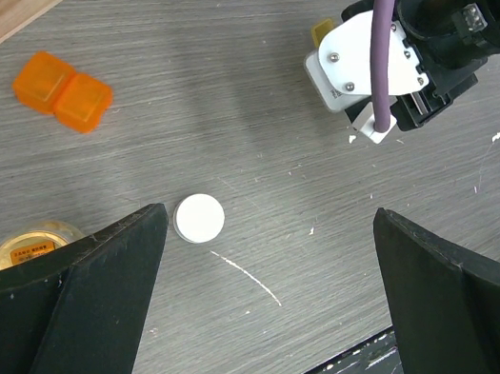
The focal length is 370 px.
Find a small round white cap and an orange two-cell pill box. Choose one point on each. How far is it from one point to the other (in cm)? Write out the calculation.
Small round white cap: at (199, 218), depth ~ 29.8 cm
Orange two-cell pill box: at (63, 93), depth ~ 26.2 cm
Difference in the image plane ~ 12.9 cm
Depth difference = 29.8 - 26.2 = 3.6 cm
Distance = sqrt(difference in the image plane**2 + depth difference**2) = sqrt(12.9**2 + 3.6**2) = 13.4 cm
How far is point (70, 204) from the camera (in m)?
0.27
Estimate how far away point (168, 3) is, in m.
0.33
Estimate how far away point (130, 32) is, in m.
0.31
